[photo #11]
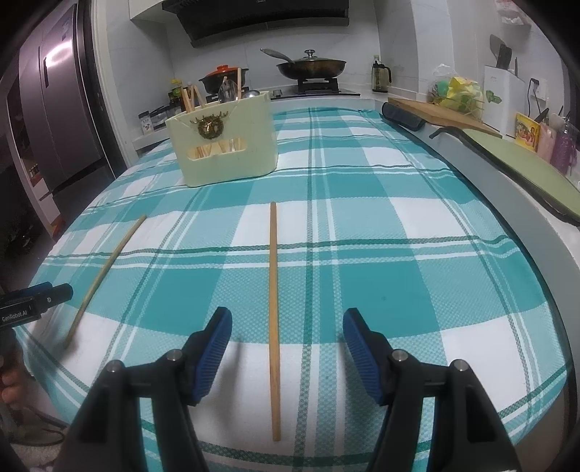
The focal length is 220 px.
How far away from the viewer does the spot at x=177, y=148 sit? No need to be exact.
11 inches
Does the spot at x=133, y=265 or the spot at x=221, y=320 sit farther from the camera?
the spot at x=133, y=265
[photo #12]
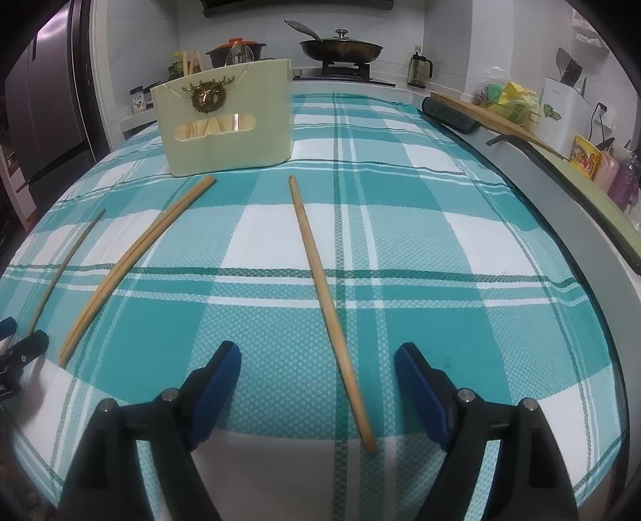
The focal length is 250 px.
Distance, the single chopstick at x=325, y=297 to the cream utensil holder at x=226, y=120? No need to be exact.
8 inches
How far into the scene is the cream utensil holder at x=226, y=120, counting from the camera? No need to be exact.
8 inches
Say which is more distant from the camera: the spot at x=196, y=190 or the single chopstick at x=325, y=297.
the spot at x=196, y=190
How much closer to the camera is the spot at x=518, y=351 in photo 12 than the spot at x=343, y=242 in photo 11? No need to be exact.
4 inches
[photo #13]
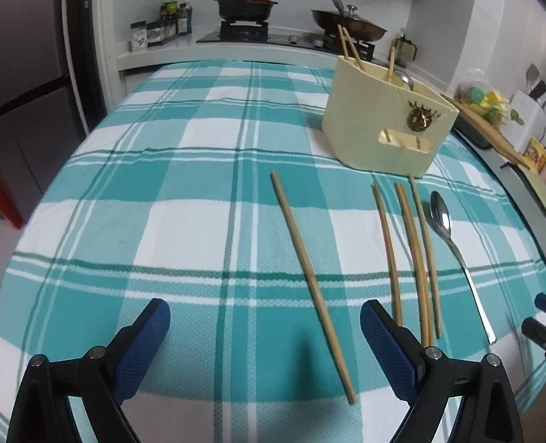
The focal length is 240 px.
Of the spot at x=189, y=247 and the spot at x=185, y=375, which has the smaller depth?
the spot at x=185, y=375
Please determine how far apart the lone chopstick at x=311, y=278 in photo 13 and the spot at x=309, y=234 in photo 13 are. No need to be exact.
2 inches
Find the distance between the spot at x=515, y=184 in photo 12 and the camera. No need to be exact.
9 inches
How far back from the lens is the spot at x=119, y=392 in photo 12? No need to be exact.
4 inches
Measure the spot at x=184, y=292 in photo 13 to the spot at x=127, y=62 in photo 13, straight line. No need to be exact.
31 inches
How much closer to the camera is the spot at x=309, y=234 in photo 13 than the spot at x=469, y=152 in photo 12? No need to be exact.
5 inches
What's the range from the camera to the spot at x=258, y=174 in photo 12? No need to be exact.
10 inches
